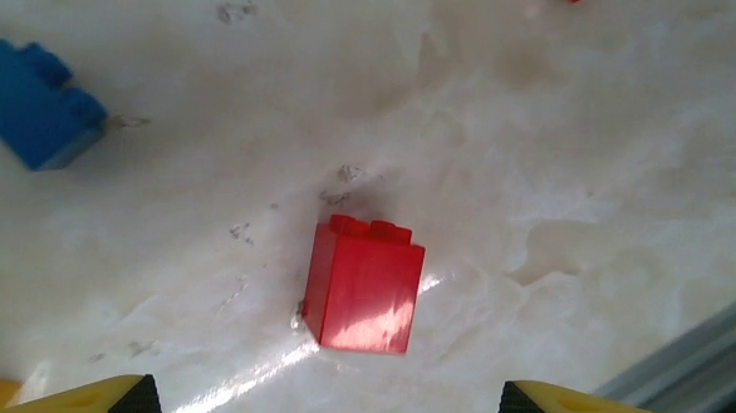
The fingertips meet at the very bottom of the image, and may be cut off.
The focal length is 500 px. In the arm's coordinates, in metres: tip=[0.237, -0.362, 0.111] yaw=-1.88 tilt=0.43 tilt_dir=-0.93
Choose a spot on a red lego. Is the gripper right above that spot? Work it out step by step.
Red lego: pixel (363, 288)
Going straight down, the gripper lands at: (262, 285)
Gap right in the image ≈ 0.029 m
Gap up in the image ≈ 0.005 m
Image right, in the arm's axes = (cos(yaw), sin(yaw)) = (cos(-1.88), sin(-1.88)) = (-0.304, -0.953)
Image up, in the arm's axes = (-sin(yaw), cos(yaw)) = (0.953, -0.304)
Move = gap right × image right + gap up × image up = 0.029 × (-0.304, -0.953) + 0.005 × (0.953, -0.304) = (-0.004, -0.029) m
Goal = tip + move = (0.237, -0.362) + (-0.004, -0.029) = (0.233, -0.391) m
Length of the move = √((-0.004)² + (-0.029)²) = 0.029 m
Lined up (within 0.02 m)? 0.029 ≥ 0.02, so no
